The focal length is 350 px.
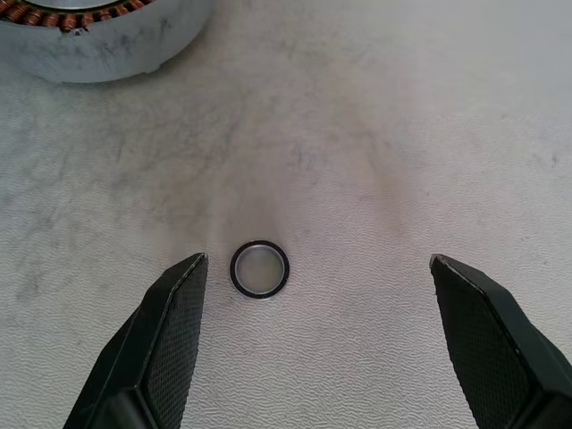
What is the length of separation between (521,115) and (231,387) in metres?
0.16

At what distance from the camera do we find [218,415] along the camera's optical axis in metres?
0.10

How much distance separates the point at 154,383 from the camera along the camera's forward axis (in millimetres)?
63

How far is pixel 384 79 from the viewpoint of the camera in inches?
6.05

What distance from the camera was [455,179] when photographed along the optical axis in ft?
0.45

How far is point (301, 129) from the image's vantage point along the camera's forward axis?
0.14 metres

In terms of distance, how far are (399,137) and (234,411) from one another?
11.6 cm

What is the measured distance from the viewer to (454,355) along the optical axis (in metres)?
0.09

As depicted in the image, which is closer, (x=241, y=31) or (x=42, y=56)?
(x=42, y=56)

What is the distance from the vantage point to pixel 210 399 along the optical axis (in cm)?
10.0

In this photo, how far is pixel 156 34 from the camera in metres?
0.12

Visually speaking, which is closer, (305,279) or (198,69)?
(305,279)

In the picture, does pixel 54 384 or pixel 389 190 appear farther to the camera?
pixel 389 190

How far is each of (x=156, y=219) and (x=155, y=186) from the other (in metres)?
0.01

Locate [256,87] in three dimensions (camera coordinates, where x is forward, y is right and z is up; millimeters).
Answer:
(146, -10, 52)

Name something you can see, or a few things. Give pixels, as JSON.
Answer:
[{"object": "small black ring", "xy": [260, 269]}]

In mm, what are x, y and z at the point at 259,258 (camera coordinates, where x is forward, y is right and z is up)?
(118, -7, -15)

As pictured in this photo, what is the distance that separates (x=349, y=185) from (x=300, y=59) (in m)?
0.06
